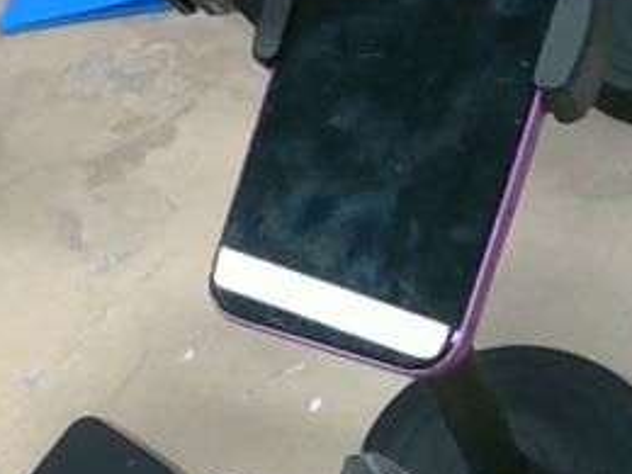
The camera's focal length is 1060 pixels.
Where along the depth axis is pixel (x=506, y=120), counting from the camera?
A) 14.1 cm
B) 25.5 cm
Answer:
B) 25.5 cm
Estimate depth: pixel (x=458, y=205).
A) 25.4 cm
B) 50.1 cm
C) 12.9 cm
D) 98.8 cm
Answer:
A) 25.4 cm
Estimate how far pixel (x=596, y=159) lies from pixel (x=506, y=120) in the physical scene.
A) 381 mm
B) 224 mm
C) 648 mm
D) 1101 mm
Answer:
B) 224 mm
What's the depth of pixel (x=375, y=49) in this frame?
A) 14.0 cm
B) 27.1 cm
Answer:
B) 27.1 cm
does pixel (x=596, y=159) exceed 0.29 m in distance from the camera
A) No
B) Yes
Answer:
B) Yes
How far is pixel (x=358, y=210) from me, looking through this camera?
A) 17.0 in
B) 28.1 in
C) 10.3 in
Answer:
C) 10.3 in
